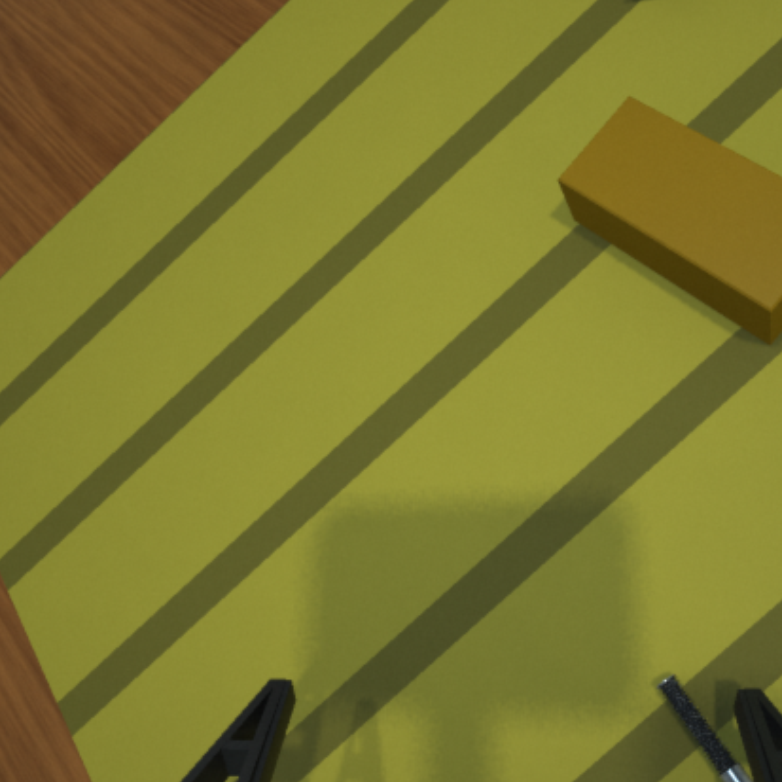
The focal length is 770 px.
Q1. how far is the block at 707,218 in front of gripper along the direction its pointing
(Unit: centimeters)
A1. Ignoring sideways offset, the block at 707,218 is ahead of the fingertips along the approach axis by 6.9 cm.

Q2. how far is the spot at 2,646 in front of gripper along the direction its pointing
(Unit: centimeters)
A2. Ignoring sideways offset, the spot at 2,646 is ahead of the fingertips along the approach axis by 5.4 cm.

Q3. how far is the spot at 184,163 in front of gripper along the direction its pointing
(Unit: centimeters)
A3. Ignoring sideways offset, the spot at 184,163 is ahead of the fingertips along the approach axis by 15.7 cm.

